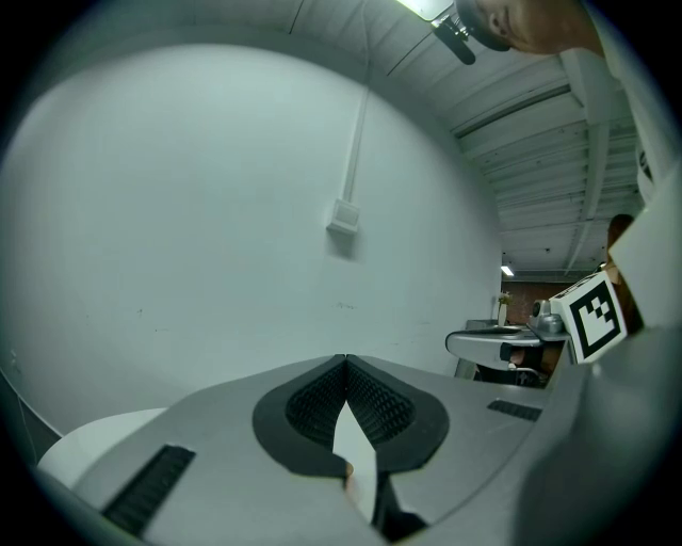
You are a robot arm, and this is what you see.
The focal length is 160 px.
Input: 37 centimetres — is point column 447, row 252 closer than that to the camera? (yes/no)
Output: No.
Input: Can you measure the wall box at column 342, row 217 to point column 394, row 231?
Output: ~24.7 centimetres.
Input: How far from the camera would you say point column 243, row 359 is?
Output: ~36.3 centimetres.
Input: Tell me how far it is between point column 241, row 175 and point column 243, row 359.
Output: ~50.3 centimetres.
Input: Find the distance between the wall box at column 342, row 217 and the camera.
Output: ~44.6 centimetres.
Input: From this vantage point, how far off is point column 282, row 342?
Output: ~41.2 centimetres.
